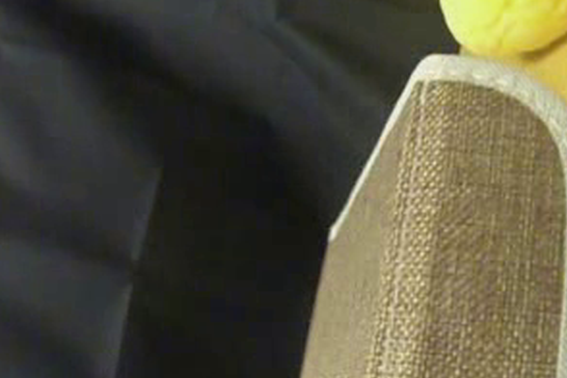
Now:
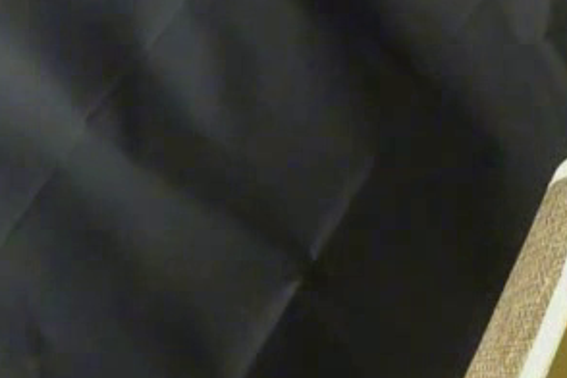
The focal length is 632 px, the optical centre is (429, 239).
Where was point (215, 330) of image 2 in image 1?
[83, 342]
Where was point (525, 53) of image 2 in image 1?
[257, 41]
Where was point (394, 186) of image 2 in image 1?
[183, 185]
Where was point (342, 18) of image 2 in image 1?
[102, 58]
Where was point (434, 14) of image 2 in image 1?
[174, 31]
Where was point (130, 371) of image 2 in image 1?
out of view
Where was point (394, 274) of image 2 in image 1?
[207, 258]
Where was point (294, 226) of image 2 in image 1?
[114, 241]
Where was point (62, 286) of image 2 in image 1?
out of view
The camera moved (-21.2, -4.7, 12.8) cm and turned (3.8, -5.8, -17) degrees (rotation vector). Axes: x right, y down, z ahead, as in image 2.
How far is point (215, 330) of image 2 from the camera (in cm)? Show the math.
Match in image 1: (83, 342)
Lens distortion: too large to triangulate
Depth ≈ 80.3 cm
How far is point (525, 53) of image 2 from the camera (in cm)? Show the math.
Match in image 1: (257, 41)
Lens distortion: too large to triangulate
Depth ≈ 88.6 cm
